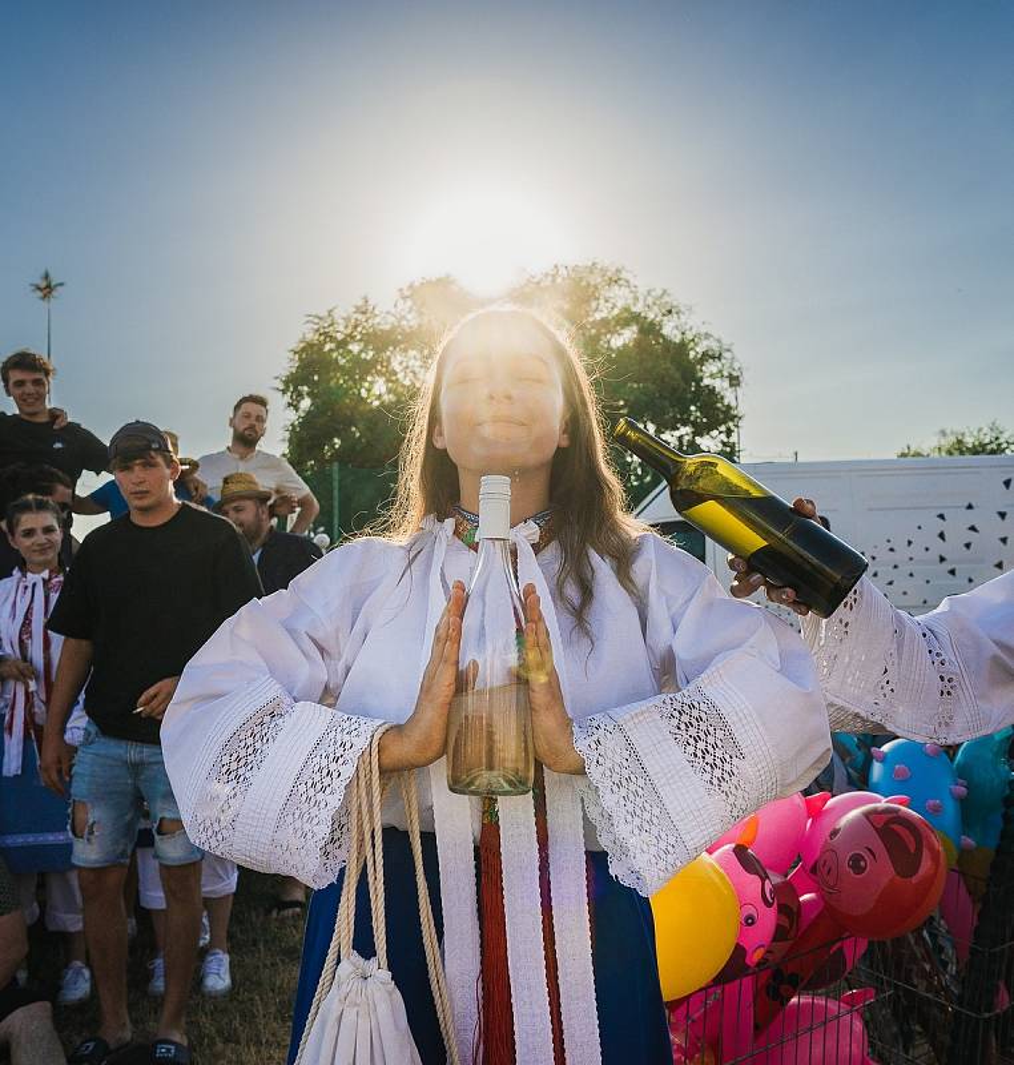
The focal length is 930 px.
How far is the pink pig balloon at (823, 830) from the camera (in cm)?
261.3
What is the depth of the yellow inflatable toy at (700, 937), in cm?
209.2
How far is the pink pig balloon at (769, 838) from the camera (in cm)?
265.4
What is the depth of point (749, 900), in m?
2.31
